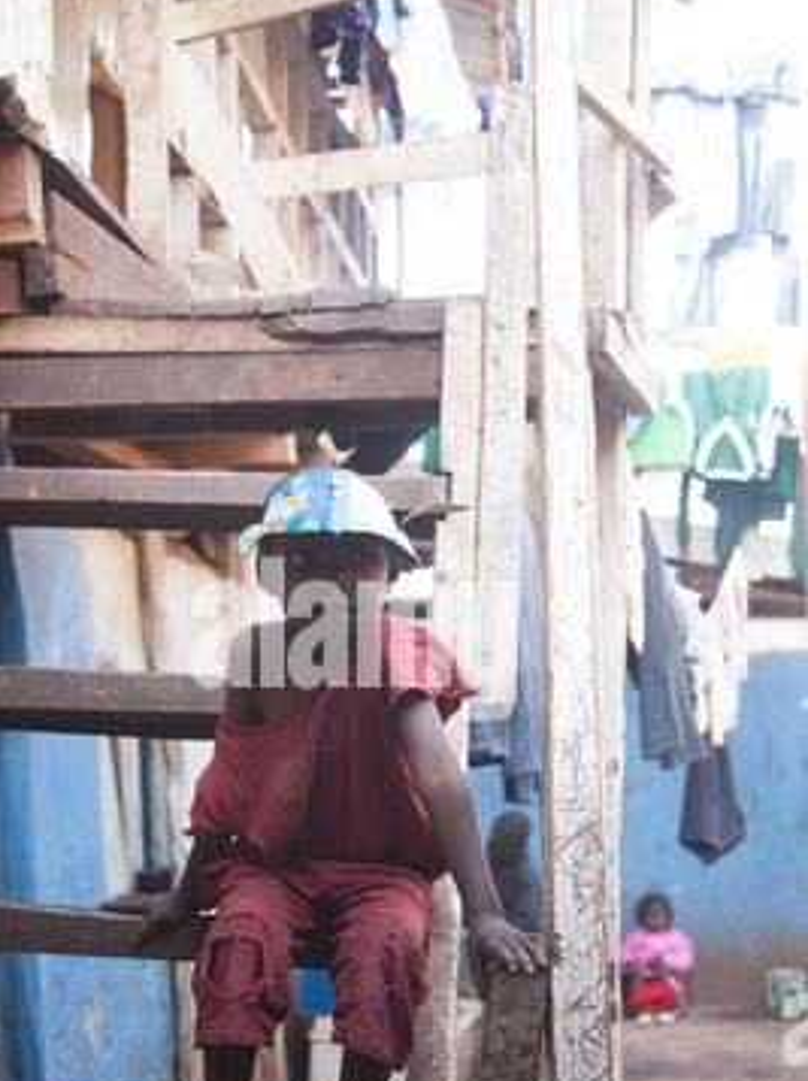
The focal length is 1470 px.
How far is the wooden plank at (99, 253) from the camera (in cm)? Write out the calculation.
Endpoints: (45, 192), (188, 295)
True size ≈ 39.3 cm
Size in pixels = √((188 - 45)² + (295 - 192)²) = 176 px
Depth = focal length · true size / size in pixels = 1470 · 39.3 / 176 = 328.2 cm
